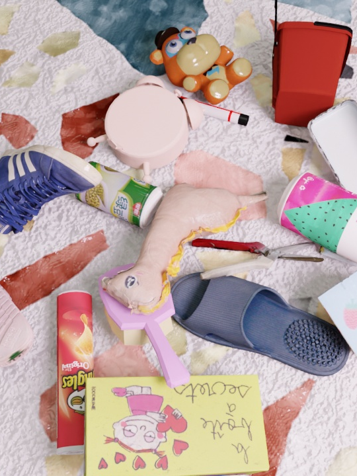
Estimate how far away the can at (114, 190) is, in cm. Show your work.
Edges: (89, 163), (163, 194)
Real size parallel to the image plane: about 12.2 cm
Apparent size = sqrt((163 - 89)^2 + (194 - 163)^2) = 80 px
Focal length: about 610 px
Distance = focal length * real size / apparent size = 610 * 12.2 / 80 = 93.0 cm
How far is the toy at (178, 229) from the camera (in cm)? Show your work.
Edges: (102, 287), (265, 194)
Real size parallel to the image plane: about 26.4 cm
Apparent size = sqrt((265 - 102)^2 + (287 - 194)^2) = 188 px
Distance = focal length * real size / apparent size = 610 * 26.4 / 188 = 85.7 cm
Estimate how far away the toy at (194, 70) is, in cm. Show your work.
Edges: (157, 34), (233, 87)
Real size parallel to the image plane: about 15.5 cm
Apparent size = sqrt((233 - 157)^2 + (87 - 34)^2) = 93 px
Distance = focal length * real size / apparent size = 610 * 15.5 / 93 = 101.7 cm
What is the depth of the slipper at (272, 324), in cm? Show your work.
Edges: (171, 293), (349, 349)
Real size parallel to the image plane: about 25.6 cm
Apparent size = sqrt((349 - 171)^2 + (349 - 293)^2) = 187 px
Distance = focal length * real size / apparent size = 610 * 25.6 / 187 = 83.5 cm
